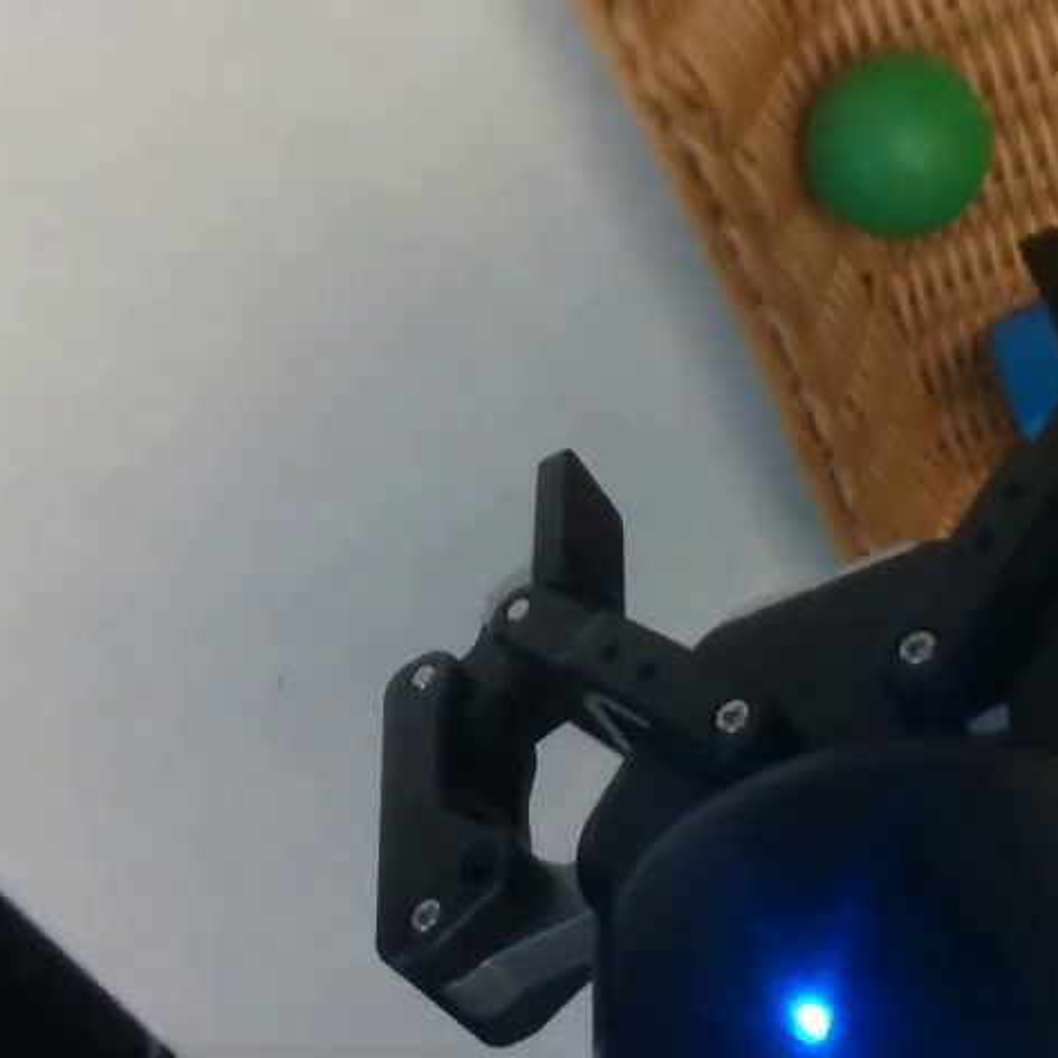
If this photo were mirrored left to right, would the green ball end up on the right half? no
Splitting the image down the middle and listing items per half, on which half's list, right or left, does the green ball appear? right
